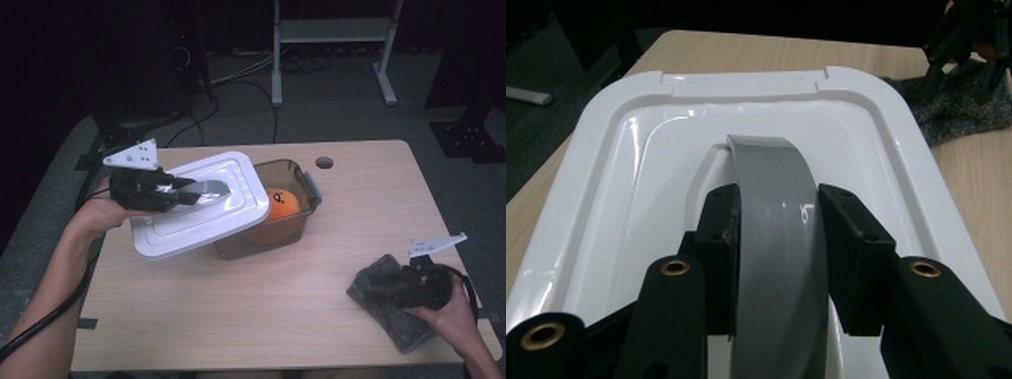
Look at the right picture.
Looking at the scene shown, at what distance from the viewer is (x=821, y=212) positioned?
3.63 inches

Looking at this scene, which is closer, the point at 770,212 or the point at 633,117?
the point at 770,212

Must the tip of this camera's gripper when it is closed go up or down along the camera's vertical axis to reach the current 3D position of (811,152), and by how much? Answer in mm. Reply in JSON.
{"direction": "up", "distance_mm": 25}

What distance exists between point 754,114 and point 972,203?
0.312 meters

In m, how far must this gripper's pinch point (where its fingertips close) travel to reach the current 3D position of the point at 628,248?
0.064

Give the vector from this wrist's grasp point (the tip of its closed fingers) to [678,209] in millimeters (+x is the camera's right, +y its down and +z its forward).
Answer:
(-42, 1, 39)

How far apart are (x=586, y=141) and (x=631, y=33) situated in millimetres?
1710

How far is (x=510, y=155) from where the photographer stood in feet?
4.897

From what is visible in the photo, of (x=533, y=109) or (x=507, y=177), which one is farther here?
(x=533, y=109)

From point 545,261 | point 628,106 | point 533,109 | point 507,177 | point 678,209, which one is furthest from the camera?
point 533,109

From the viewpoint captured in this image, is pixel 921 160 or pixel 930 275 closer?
pixel 930 275

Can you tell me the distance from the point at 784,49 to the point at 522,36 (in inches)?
95.19

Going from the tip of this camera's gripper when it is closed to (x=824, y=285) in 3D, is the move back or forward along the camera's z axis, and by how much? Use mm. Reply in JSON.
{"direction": "back", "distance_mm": 29}

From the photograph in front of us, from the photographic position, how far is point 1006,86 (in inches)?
17.32

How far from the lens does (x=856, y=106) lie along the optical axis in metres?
0.183

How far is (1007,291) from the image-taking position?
316 mm

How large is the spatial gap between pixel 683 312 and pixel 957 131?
1.509ft

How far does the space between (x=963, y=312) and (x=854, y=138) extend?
0.119 meters

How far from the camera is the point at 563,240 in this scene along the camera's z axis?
119mm

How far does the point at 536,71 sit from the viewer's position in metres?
1.929

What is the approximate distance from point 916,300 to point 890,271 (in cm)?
1.1

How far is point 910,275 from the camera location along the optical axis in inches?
2.66

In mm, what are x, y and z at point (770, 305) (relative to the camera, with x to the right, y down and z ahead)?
(3, 27, 80)

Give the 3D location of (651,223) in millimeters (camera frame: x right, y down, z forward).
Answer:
(-47, 15, 147)

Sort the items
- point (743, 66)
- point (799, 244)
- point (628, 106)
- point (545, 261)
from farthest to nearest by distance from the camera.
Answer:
point (743, 66), point (628, 106), point (545, 261), point (799, 244)

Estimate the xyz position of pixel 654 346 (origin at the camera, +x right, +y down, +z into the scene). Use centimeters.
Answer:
(-1.5, 2.3, 4.9)

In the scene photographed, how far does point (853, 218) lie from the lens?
80 mm
